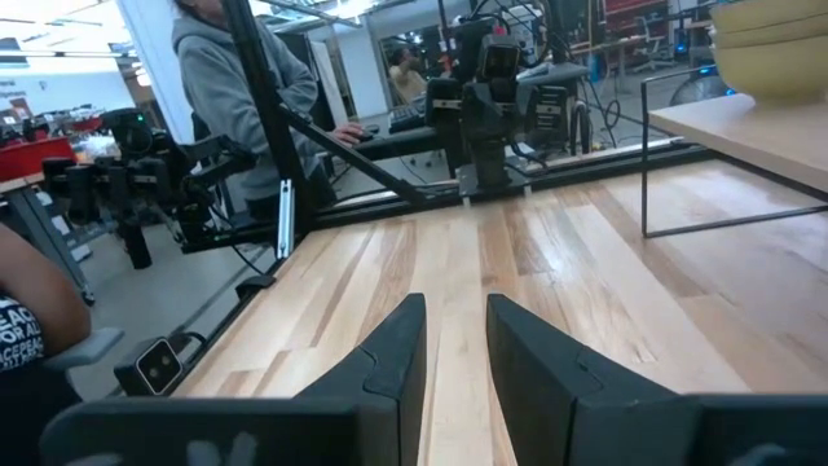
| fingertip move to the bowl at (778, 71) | 11 inches to the right, 2 inches up, 10 inches forward |
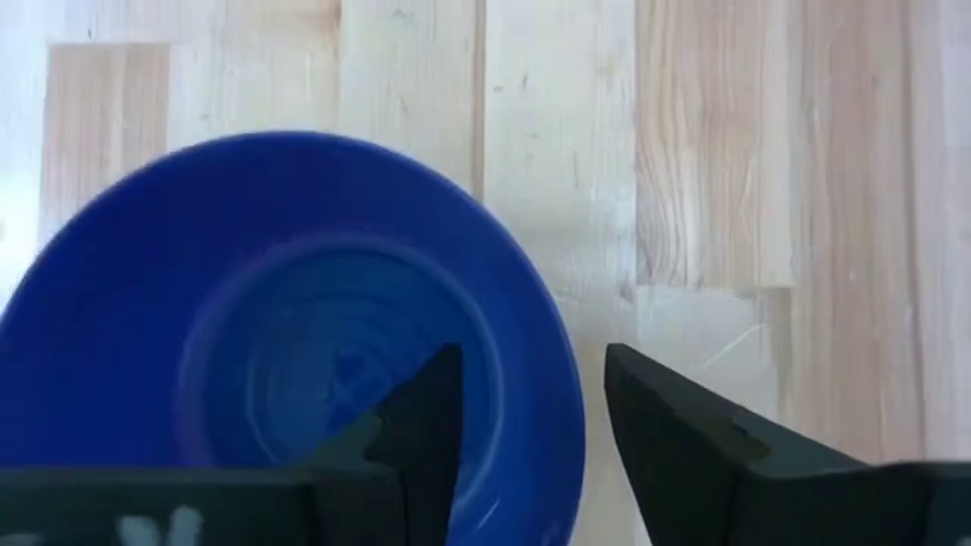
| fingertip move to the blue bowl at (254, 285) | 3 inches to the left, 0 inches up, 1 inch forward |
